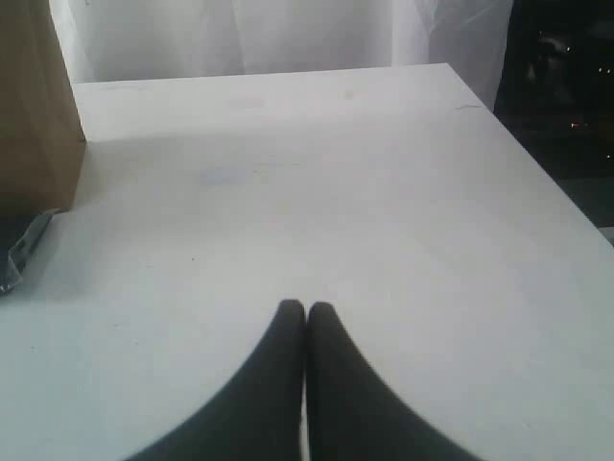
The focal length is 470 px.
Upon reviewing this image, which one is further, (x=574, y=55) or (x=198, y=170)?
(x=574, y=55)

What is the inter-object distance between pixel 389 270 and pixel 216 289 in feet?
0.430

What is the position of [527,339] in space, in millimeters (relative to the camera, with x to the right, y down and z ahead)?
(140, 82, 303)

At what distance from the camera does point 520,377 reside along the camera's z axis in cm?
28.1

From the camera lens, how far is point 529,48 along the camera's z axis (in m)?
2.015

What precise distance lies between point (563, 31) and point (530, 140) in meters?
0.463

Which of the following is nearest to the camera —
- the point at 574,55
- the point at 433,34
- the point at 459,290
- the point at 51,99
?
the point at 459,290

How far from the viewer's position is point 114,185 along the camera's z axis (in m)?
0.471

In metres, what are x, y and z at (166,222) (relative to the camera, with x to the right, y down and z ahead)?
(-0.124, 0.010, 0.420)

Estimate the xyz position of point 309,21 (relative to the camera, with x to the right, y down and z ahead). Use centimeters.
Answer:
(0.5, -29.6, 74.5)

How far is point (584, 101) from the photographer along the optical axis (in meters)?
2.195

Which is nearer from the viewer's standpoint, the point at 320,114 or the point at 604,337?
the point at 604,337

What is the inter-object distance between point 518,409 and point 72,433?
0.248 metres

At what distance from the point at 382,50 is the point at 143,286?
23.49 inches

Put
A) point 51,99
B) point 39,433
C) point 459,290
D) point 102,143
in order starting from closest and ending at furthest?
point 39,433 → point 459,290 → point 51,99 → point 102,143

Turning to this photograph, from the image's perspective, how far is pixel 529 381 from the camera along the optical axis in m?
0.279

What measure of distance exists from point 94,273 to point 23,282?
0.051 m

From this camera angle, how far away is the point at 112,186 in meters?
0.470

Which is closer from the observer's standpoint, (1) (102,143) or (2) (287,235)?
(2) (287,235)

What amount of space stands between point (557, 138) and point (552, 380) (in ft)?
6.750

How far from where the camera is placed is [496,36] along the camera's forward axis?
81.1 centimetres

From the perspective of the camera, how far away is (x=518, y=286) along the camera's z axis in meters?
0.340

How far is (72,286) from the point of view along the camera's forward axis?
1.173ft
